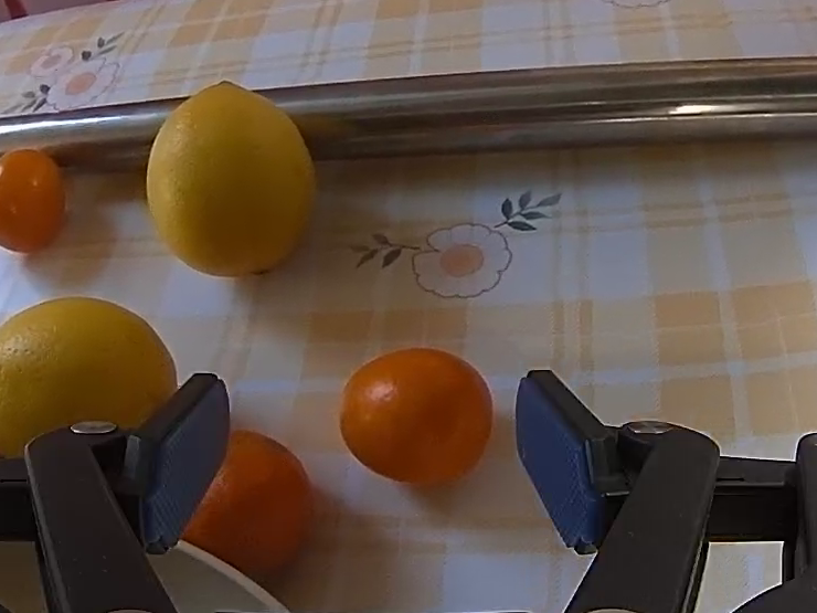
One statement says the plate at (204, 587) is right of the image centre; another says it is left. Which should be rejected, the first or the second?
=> The first.
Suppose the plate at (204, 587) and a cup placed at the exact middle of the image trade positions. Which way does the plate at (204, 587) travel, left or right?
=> Right.
